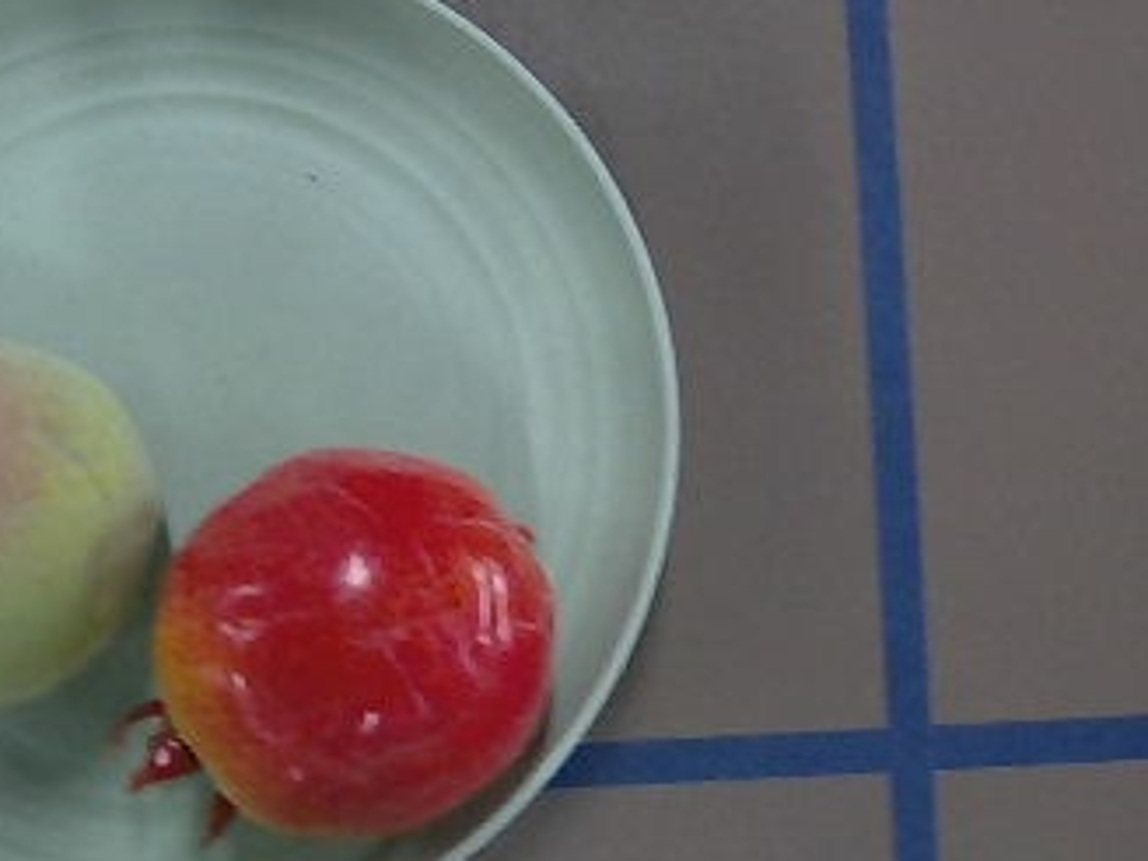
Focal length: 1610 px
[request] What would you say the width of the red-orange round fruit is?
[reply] Just about 8 centimeters.
